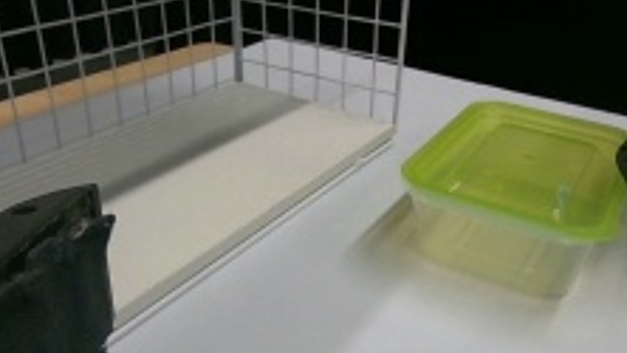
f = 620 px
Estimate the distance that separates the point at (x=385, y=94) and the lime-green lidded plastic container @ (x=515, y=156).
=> 19.0 centimeters
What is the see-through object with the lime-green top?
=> It is a plastic container with a lid.
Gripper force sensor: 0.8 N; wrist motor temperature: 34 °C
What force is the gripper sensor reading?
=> The gripper force sensor reads 0.8 N.
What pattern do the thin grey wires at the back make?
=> The wires cross to make a grid pattern.
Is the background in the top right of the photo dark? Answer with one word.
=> Yes
